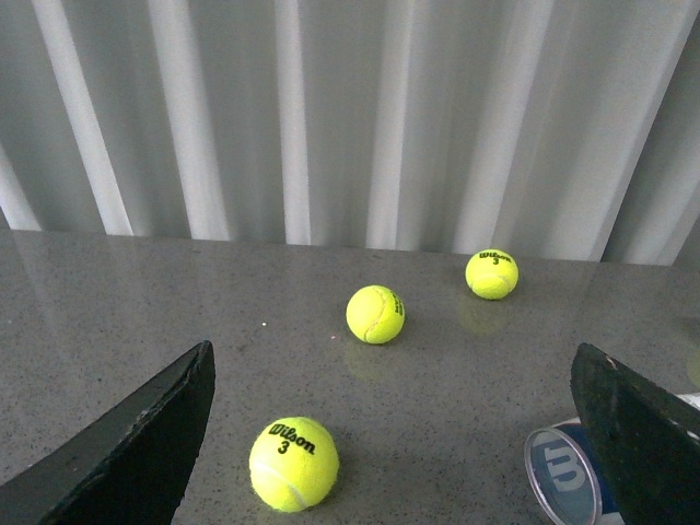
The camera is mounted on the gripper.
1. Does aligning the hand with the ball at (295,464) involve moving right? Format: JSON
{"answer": false}
